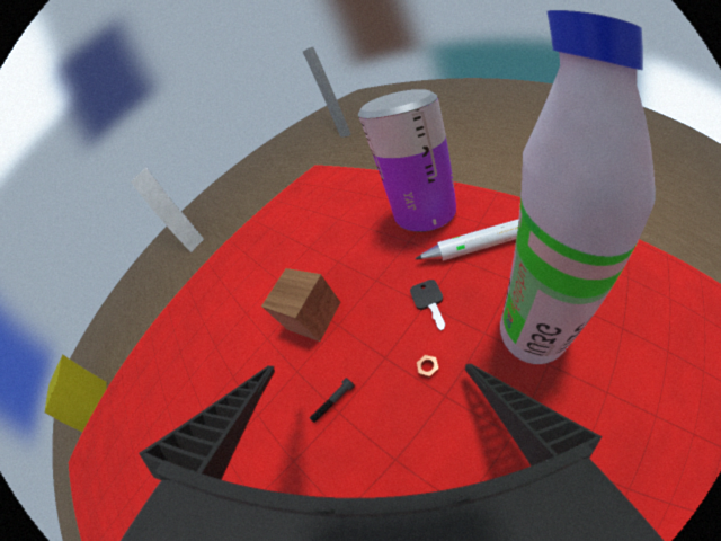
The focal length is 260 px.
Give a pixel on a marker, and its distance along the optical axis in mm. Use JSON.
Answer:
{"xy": [471, 242], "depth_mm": 195}

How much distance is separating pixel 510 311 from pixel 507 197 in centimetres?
16.2

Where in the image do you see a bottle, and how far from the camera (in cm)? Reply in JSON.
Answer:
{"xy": [579, 186], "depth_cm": 5.1}

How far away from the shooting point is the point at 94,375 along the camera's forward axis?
49.80 inches

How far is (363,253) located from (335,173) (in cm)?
20.7

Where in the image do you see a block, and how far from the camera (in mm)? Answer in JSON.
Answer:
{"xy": [302, 303], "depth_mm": 179}

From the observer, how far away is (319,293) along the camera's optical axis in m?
0.193

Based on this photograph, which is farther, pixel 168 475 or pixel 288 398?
pixel 288 398

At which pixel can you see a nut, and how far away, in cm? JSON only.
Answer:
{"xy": [423, 362], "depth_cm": 15.8}

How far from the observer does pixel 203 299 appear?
30.0cm

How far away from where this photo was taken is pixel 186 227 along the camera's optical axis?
6.563ft

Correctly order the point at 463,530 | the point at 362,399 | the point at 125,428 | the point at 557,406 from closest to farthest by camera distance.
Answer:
1. the point at 463,530
2. the point at 557,406
3. the point at 362,399
4. the point at 125,428

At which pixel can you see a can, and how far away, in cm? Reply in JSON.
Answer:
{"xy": [411, 157], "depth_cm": 17.8}

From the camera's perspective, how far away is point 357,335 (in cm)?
19.3

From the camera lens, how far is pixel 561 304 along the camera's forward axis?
8.3 centimetres

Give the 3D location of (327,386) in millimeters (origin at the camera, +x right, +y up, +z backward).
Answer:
(-24, -84, -173)

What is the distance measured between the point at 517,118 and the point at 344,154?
1.690 meters

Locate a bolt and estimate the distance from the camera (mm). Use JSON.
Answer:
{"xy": [332, 399], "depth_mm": 158}

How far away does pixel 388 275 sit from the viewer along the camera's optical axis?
0.221m

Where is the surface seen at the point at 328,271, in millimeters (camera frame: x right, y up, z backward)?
(-31, -1, -250)

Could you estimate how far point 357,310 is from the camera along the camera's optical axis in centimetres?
20.8

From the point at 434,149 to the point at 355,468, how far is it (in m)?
0.230

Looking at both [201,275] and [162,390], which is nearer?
[162,390]
